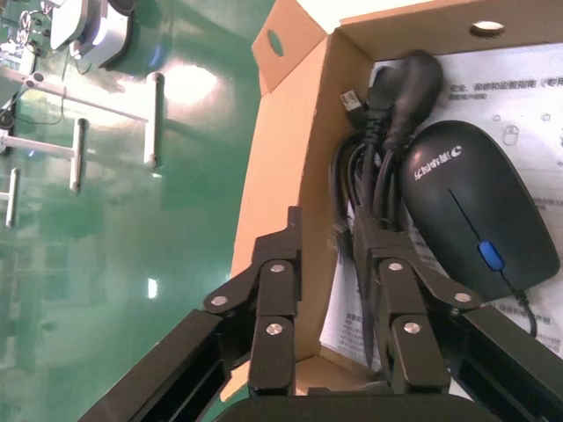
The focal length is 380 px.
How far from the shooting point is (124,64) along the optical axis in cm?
216.4

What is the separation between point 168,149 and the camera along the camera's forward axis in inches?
71.04

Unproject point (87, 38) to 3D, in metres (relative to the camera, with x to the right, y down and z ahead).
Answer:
(-1.064, -0.951, 2.166)

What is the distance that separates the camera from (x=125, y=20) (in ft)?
7.119

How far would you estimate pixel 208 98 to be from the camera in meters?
1.668

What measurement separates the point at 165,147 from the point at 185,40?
1.683ft

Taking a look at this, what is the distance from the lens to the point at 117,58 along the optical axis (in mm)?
2226

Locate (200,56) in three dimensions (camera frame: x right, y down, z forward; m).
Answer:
(-0.360, -0.688, 1.732)

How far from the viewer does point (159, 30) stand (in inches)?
77.79

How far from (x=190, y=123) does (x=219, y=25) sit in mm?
435

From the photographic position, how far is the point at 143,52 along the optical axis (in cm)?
205.1

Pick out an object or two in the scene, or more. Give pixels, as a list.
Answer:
- power cord (403, 112)

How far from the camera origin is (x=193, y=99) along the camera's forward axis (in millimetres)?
1732
